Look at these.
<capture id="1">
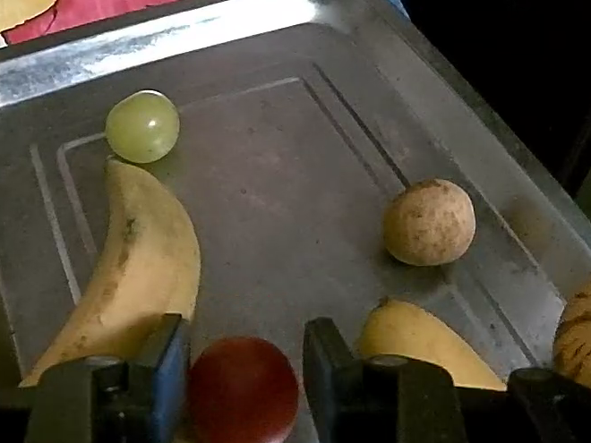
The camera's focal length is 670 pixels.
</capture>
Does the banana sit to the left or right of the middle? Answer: left
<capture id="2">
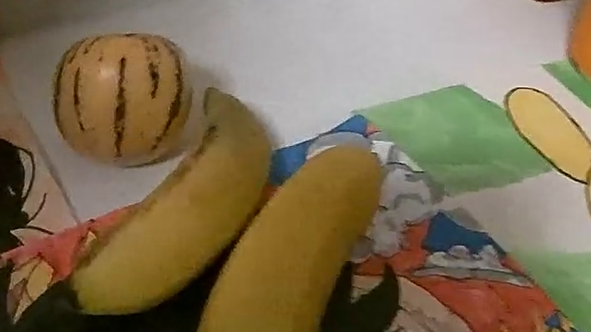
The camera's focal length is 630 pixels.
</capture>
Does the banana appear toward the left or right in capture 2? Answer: left
